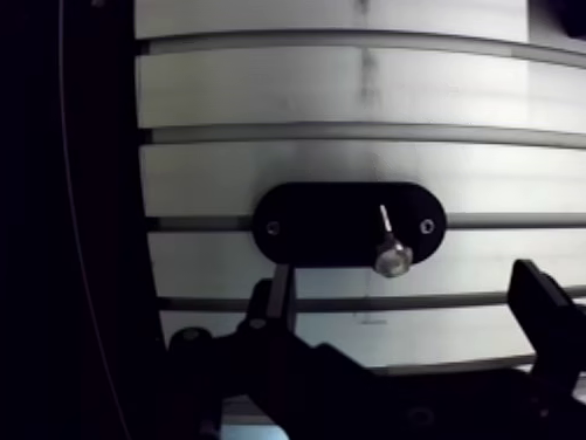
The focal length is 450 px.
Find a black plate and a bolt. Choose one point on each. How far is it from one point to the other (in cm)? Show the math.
Black plate: pixel (301, 225), depth ≈ 23.1 cm
Bolt: pixel (391, 252), depth ≈ 19.5 cm
Gap in the image plane ≈ 4.3 cm
Depth gap = 23.1 - 19.5 = 3.6 cm
Total distance = sqrt(gap in the image plane^2 + depth gap^2) = sqrt(4.3^2 + 3.6^2) = 5.6 cm
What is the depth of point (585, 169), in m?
0.243
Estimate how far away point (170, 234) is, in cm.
24.5
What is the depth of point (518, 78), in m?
0.227
